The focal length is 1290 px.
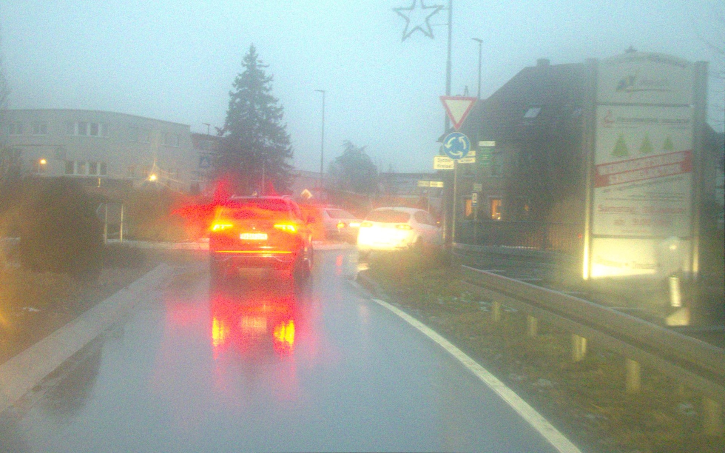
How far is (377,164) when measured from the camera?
27760mm

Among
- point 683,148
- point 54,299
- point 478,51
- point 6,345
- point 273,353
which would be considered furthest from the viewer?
point 478,51

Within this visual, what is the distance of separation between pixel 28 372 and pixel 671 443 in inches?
207

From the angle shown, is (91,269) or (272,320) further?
(272,320)

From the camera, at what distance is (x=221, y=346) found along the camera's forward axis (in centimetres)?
2425

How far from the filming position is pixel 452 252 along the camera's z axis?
27.6 m

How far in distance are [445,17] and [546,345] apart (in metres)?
14.8

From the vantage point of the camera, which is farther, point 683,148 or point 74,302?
point 74,302

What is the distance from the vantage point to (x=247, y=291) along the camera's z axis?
960 inches

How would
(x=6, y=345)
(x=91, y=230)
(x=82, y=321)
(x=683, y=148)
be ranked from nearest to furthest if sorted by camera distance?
(x=6, y=345), (x=683, y=148), (x=82, y=321), (x=91, y=230)

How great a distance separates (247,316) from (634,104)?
12901 mm

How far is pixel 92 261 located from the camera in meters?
19.5

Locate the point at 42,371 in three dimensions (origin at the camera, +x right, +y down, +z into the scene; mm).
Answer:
(-2686, 1258, 10946)

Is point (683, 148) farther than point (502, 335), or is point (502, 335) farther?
point (502, 335)

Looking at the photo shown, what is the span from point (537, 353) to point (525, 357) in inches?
33.4

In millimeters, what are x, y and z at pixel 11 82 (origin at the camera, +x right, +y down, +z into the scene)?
(-3129, -1239, 11598)

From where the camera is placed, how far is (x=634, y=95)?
12776mm

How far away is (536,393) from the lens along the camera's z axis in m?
10.4

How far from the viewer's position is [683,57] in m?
12.8

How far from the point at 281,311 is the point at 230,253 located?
1455 mm

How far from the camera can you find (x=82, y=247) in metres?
19.5

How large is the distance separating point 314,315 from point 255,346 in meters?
1.25

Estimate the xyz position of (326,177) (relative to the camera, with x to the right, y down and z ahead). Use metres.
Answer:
(-1.99, -2.61, 76.98)
